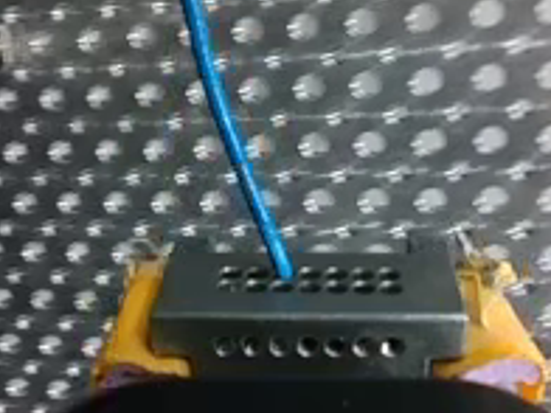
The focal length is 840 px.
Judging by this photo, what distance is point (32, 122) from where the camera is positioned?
0.327 meters

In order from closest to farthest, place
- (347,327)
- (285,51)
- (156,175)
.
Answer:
(347,327) → (285,51) → (156,175)

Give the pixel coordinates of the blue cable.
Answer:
[215, 105]

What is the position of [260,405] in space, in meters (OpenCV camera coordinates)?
(-0.002, 0.021, 0.086)

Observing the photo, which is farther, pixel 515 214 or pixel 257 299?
pixel 515 214

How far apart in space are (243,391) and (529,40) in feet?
0.671

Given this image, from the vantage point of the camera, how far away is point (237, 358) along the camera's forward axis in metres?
0.127

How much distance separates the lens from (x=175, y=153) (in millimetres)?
310

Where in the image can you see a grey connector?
(305, 276)

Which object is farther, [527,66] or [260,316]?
[527,66]

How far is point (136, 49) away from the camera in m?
0.305

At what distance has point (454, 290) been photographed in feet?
0.416

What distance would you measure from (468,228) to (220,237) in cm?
9.1

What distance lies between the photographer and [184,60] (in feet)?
0.985

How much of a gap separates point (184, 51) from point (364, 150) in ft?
0.237

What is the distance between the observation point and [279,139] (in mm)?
296

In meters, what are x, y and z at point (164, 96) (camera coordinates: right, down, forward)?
(-0.040, -0.039, 0.306)

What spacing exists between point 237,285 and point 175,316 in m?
0.011

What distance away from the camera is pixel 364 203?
292 mm
